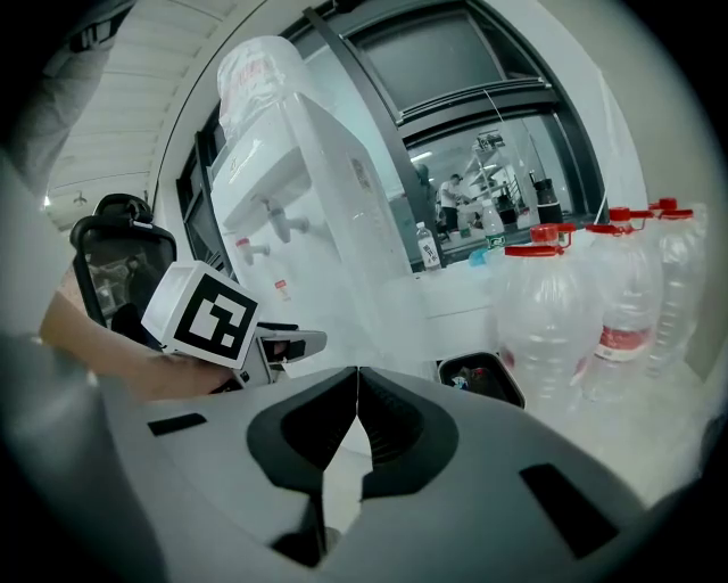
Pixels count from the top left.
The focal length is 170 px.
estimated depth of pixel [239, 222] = 27.3 centimetres
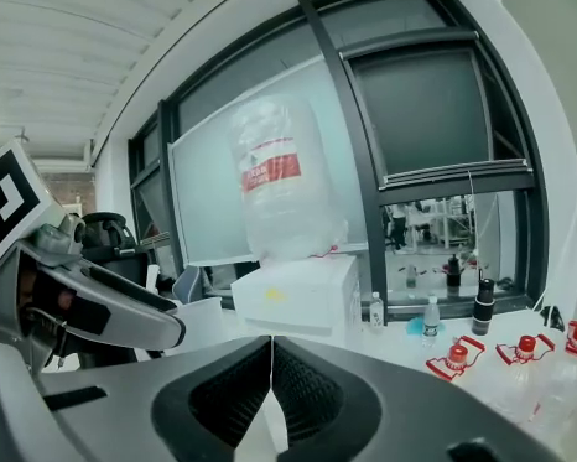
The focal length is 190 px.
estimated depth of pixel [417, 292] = 105.1 centimetres
